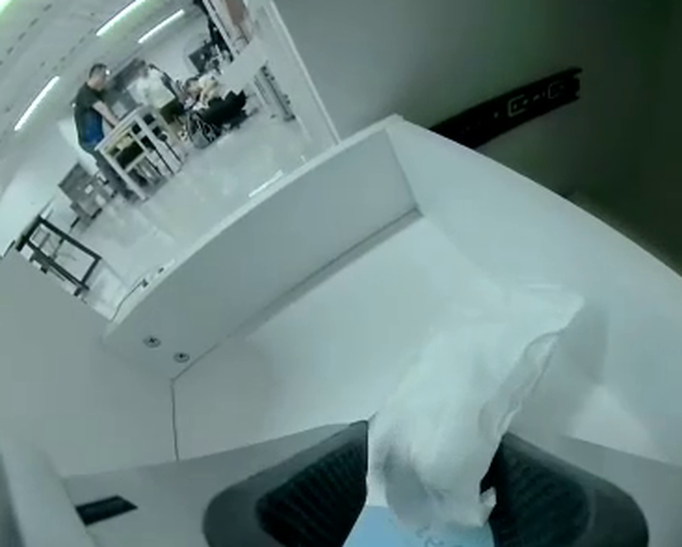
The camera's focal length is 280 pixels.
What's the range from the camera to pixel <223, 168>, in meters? About 1.938 meters from the camera.
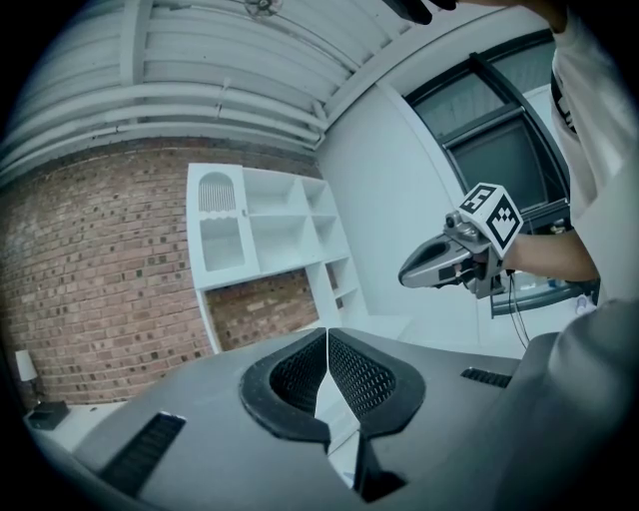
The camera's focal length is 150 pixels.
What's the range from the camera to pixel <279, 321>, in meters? About 0.993 meters from the camera.
